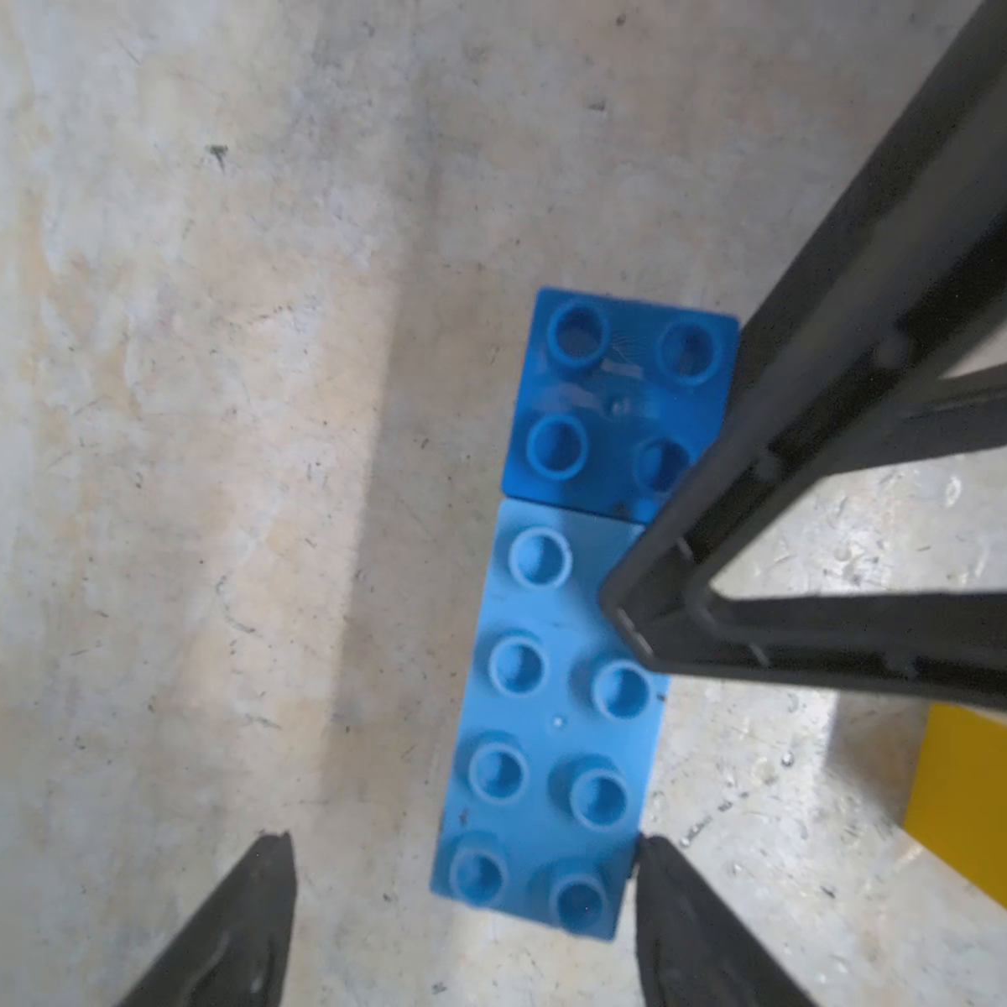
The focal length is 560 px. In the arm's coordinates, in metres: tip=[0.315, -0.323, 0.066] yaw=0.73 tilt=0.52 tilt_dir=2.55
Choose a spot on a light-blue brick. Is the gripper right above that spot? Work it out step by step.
Light-blue brick: at (552, 742)
Going straight down, the gripper lands at: (445, 851)
Error right in the picture ≈ 0.018 m
Error up in the picture ≈ 0.019 m
Picture right, in the arm's axes = (cos(yaw), sin(yaw)) = (cos(0.73), sin(0.73)) = (0.745, 0.667)
Picture up, in the arm's axes = (-sin(yaw), cos(yaw)) = (-0.667, 0.745)
Move = error right × picture right + error up × picture up = 0.018 × (0.745, 0.667) + 0.019 × (-0.667, 0.745) = (0.001, 0.026) m
Target = tip + move = (0.315, -0.323) + (0.001, 0.026) = (0.316, -0.297) m
Distance to move = √(0.001² + 0.026²) = 0.026 m
Lined up (within 0.02 m)? 0.026 ≥ 0.02, so no
